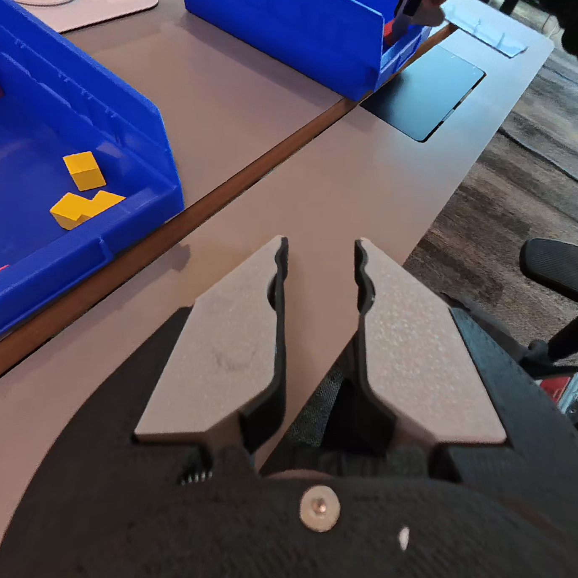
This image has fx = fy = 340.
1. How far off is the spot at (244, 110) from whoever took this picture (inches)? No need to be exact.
Around 15 inches.
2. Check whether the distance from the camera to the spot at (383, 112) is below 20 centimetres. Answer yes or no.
No
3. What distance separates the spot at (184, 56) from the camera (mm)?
Depth: 401 millimetres.
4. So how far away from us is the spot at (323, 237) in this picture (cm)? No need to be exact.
Estimated at 31 centimetres.
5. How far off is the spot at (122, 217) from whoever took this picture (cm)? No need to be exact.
It's roughly 23 centimetres from the lens.
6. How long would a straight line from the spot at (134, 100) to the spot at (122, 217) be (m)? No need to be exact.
That's roughly 0.07 metres.
